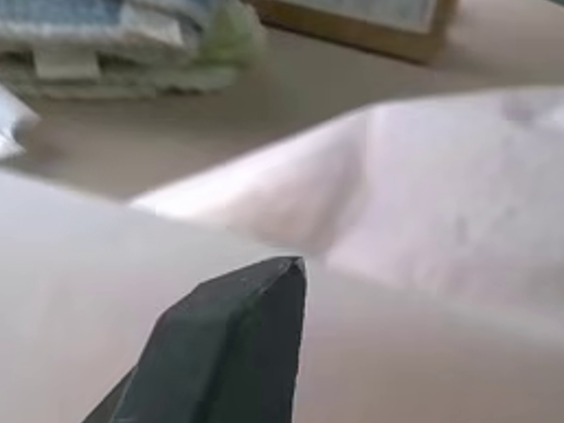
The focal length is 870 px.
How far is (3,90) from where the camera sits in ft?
1.144

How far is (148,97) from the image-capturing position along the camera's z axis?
399mm

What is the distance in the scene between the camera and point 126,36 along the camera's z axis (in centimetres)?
36.9

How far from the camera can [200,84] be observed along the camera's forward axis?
412 millimetres

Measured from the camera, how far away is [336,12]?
19.49 inches

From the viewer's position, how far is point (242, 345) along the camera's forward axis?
78mm
